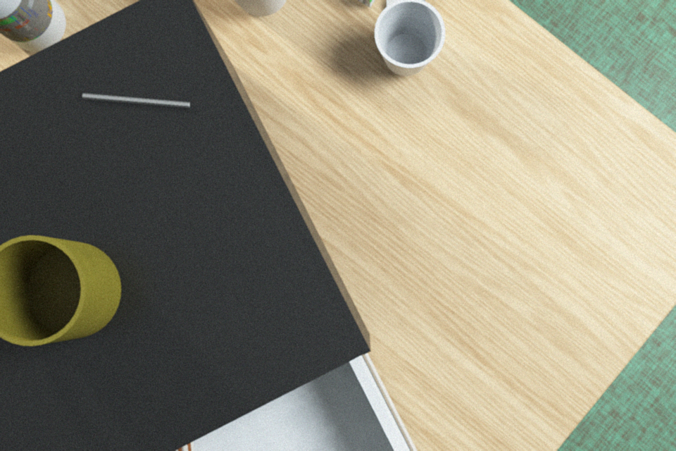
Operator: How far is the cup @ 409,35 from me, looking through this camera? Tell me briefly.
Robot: Roughly 36.9 inches.
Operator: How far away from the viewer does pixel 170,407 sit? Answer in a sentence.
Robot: It's 26.4 inches away.
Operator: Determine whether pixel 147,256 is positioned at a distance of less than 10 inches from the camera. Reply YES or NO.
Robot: NO
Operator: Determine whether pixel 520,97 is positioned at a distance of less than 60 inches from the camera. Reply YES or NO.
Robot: YES
